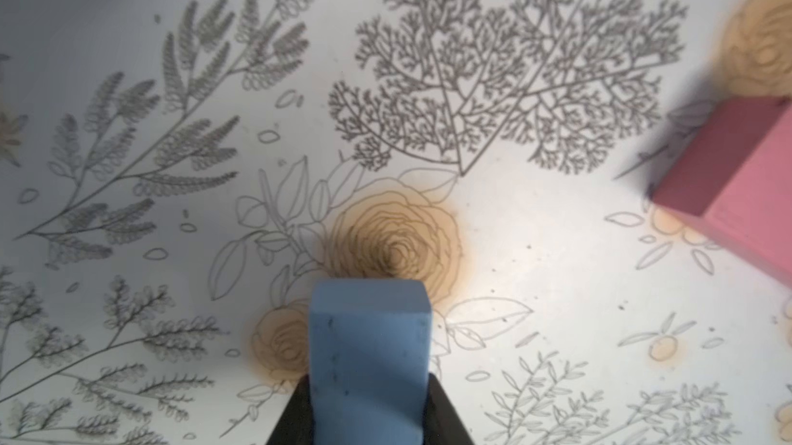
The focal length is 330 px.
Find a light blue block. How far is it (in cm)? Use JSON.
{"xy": [369, 316], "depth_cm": 7.3}
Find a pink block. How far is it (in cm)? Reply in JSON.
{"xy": [742, 185], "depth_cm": 7.2}
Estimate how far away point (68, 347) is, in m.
0.10
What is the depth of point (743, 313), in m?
0.10
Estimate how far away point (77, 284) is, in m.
0.10
